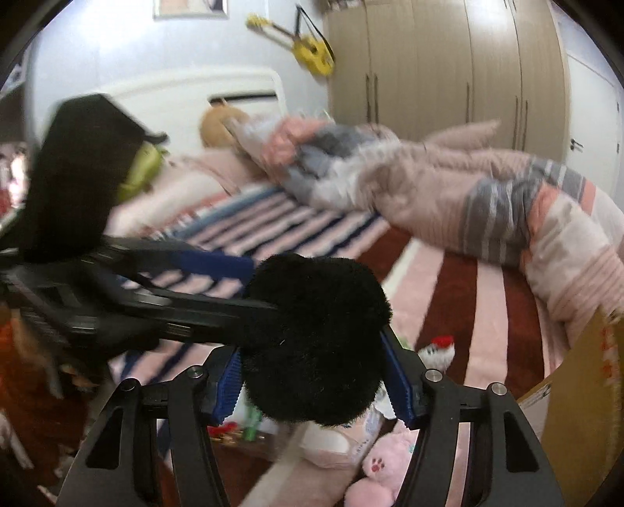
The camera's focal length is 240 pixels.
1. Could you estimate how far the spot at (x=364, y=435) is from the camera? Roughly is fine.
19 cm.
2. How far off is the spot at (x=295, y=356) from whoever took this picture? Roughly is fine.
11 cm.
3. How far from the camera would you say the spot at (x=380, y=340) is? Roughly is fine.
11 cm.
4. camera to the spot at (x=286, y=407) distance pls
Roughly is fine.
10 cm.
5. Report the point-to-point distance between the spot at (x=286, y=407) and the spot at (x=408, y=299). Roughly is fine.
28 cm.
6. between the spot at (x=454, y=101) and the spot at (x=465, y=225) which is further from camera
The spot at (x=454, y=101).
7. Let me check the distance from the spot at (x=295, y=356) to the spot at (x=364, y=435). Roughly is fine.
16 cm.
